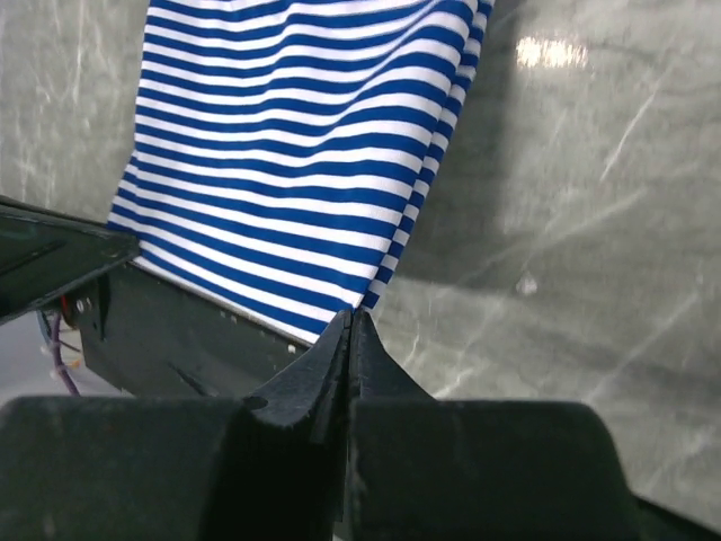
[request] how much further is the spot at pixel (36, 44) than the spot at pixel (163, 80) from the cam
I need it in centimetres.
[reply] 12.7 cm
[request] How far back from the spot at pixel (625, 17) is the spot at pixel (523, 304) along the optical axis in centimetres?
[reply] 4.0 cm
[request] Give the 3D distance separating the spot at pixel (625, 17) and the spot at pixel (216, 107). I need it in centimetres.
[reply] 18.4 cm
